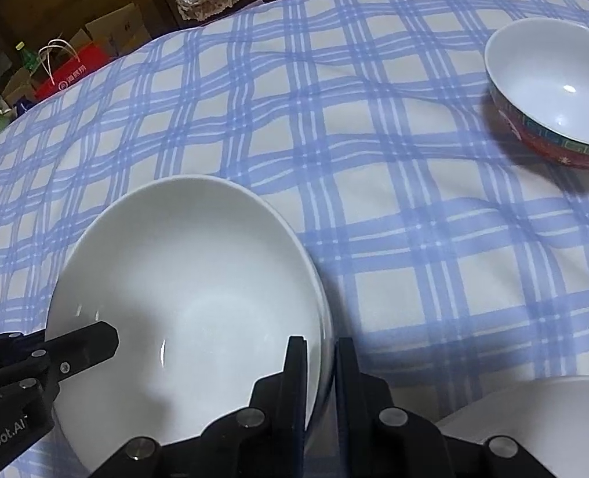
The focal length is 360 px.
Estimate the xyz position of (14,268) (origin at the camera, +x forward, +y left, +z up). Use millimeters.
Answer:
(254, 258, -23)

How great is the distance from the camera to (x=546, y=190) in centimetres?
15.8

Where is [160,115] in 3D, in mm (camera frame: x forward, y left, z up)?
(270, 112, 103)

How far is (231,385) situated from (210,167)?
135 mm

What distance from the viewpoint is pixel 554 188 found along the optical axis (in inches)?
6.25

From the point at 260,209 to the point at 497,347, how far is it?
0.120 m

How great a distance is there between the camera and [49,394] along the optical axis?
0.100 meters

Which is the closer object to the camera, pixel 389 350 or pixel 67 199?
pixel 389 350

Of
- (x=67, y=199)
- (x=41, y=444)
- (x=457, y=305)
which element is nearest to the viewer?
(x=457, y=305)

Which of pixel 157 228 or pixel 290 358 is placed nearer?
pixel 290 358

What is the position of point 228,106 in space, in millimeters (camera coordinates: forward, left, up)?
(251, 50, 99)

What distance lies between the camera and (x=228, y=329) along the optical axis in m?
0.169

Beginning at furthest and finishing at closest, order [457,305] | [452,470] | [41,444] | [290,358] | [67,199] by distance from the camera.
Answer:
1. [67,199]
2. [41,444]
3. [457,305]
4. [290,358]
5. [452,470]

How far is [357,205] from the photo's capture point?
181mm

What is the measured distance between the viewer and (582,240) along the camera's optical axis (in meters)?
0.143

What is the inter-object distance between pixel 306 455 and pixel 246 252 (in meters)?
0.097

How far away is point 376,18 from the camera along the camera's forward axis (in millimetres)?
259

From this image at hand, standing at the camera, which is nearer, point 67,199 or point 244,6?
point 67,199

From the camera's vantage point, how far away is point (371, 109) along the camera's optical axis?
208 mm

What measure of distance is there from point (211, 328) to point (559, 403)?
0.164 meters

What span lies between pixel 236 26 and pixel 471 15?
216 millimetres

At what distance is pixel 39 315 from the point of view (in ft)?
0.716

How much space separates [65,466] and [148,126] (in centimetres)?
26.3
